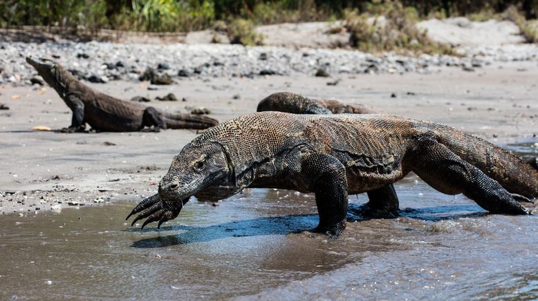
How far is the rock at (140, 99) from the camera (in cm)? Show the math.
Endpoints: (131, 97), (151, 100)
Physical span ~ 37.0 cm
Span in the image = sqrt((151 - 131)**2 + (100 - 97)**2) = 20 px
Focal length ~ 810 px
Depth = focal length * physical span / span in the image = 810 * 37.0 / 20 = 1498.5 cm
